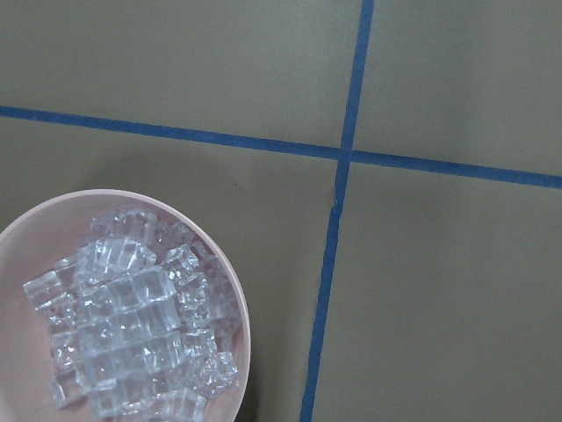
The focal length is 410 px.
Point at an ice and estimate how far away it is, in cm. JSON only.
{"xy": [65, 390], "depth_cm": 31.8}
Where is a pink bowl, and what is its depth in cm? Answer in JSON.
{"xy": [46, 233], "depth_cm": 29.8}
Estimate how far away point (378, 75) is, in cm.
34.6
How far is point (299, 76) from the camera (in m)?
0.35
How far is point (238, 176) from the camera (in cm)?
35.7
